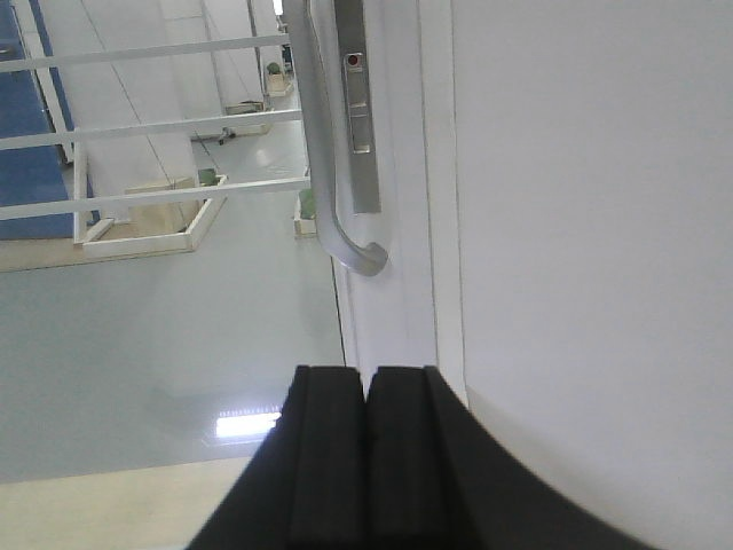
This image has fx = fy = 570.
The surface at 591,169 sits 55 centimetres from the camera.
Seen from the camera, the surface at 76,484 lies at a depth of 133 centimetres.
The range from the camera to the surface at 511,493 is 8 centimetres.
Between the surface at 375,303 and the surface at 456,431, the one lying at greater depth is the surface at 375,303.
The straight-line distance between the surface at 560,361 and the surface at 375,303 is 22 centimetres.
